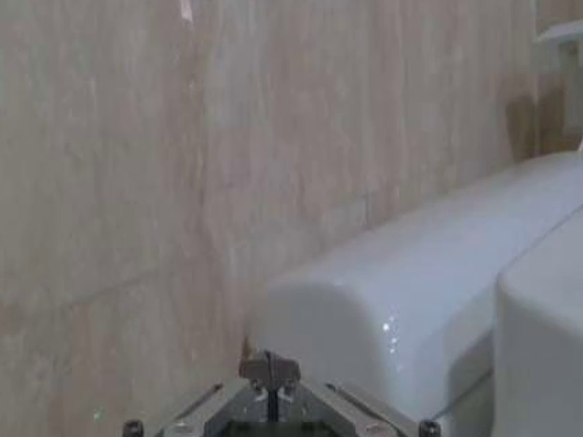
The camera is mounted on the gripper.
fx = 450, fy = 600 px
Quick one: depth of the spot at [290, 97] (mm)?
About 413 millimetres

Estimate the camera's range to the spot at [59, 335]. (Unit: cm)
About 27.8 centimetres

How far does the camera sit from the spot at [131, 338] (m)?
About 0.313 metres

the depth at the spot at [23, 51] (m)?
About 0.262 metres

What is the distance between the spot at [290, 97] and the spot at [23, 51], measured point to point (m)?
About 0.225 metres

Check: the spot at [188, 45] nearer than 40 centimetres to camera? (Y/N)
Y

